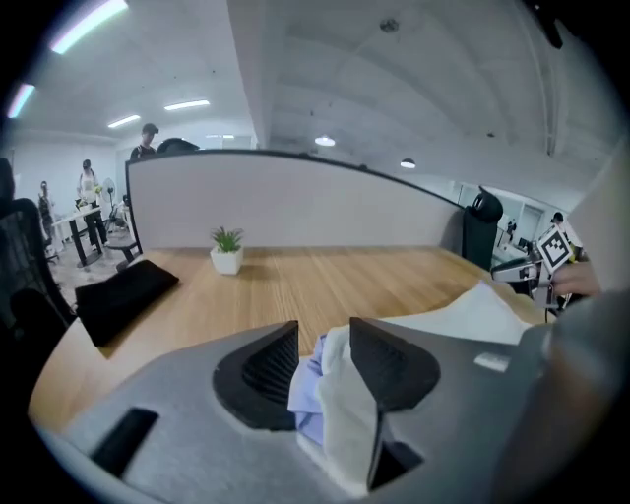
Pixel column 420, row 128 lies at roughly 329 centimetres from the camera.
The photo places pixel column 268, row 227 at a depth of 39 centimetres.
In camera coordinates, pixel column 411, row 363 has a depth of 5 centimetres.
Of pixel column 243, row 127 and pixel column 211, row 223, the one with the larger depth is pixel column 243, row 127.
The camera sees pixel column 236, row 220 at a depth of 35 centimetres.
From pixel column 236, row 220 to pixel column 420, row 128 it is 571 centimetres.
The distance between the camera and pixel column 430, row 286 comes out to 31 centimetres.
Measured point to point, pixel column 268, row 227 and pixel column 243, row 127 are 497 centimetres apart.
